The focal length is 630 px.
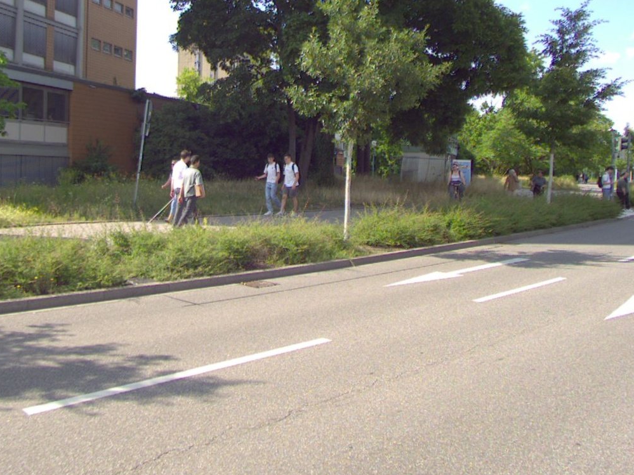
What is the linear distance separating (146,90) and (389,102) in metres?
24.3

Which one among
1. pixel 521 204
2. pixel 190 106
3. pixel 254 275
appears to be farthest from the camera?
pixel 190 106

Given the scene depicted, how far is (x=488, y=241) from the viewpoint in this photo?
15741 millimetres

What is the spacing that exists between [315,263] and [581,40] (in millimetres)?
14877

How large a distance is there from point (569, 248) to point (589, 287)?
5.35 m

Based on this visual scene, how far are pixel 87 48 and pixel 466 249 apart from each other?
41.2 meters

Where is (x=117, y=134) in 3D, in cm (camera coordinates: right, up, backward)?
(-972, 481, -2955)

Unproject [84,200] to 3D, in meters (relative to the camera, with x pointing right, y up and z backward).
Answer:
(-6.38, 0.96, -16.57)

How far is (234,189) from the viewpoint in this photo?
2328 centimetres

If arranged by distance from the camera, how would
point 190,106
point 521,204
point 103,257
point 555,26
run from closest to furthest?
point 103,257
point 521,204
point 555,26
point 190,106

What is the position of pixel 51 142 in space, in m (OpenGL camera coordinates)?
(-11.35, 3.89, -25.49)

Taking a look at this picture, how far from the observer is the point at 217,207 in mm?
18455

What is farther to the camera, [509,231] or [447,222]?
[509,231]

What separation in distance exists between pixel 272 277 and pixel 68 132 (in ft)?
66.6

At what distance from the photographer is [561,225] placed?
1985cm

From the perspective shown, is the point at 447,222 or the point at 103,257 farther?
the point at 447,222

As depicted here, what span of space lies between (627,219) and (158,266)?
20.9 m

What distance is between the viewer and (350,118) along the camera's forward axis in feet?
42.1

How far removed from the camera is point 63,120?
2611cm

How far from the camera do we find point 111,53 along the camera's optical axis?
4962 centimetres

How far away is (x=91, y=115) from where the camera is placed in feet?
90.2

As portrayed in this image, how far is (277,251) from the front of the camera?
10.8 m

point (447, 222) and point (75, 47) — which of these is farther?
point (75, 47)
